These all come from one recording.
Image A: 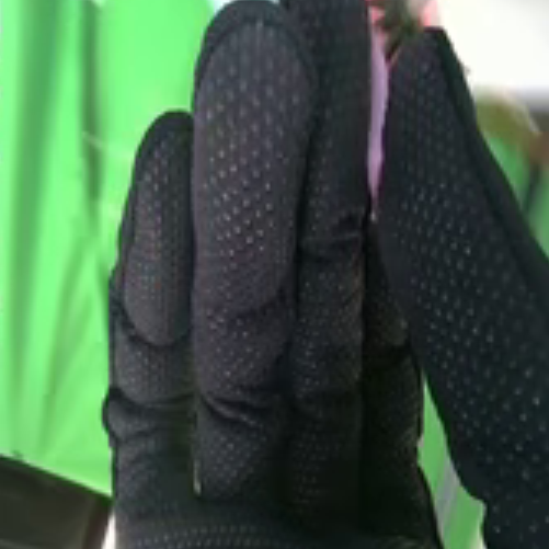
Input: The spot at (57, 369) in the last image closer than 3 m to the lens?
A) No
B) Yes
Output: B) Yes
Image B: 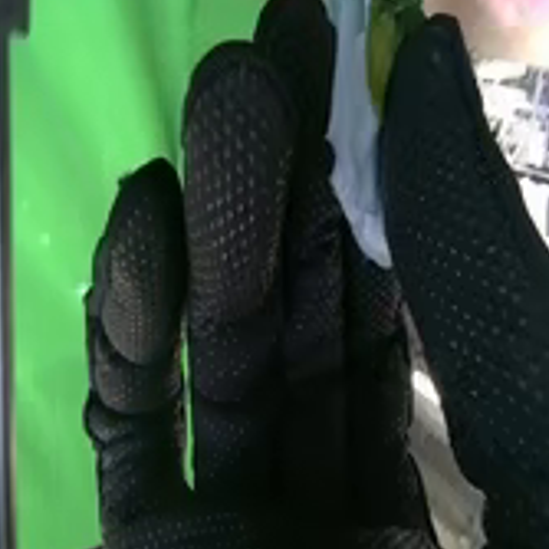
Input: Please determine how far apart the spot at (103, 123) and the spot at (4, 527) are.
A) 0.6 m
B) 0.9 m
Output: B) 0.9 m
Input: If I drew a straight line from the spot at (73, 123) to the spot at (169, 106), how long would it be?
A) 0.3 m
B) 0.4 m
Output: A) 0.3 m
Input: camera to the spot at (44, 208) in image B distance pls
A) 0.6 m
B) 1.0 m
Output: B) 1.0 m
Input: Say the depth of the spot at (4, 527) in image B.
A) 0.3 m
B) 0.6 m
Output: A) 0.3 m
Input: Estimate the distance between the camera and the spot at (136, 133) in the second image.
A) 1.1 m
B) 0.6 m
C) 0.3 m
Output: A) 1.1 m
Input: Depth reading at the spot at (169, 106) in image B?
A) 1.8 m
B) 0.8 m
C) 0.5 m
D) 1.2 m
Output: D) 1.2 m
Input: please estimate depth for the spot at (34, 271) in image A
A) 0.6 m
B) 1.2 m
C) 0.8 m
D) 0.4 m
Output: B) 1.2 m
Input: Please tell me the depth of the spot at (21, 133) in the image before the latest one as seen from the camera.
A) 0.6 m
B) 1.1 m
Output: B) 1.1 m
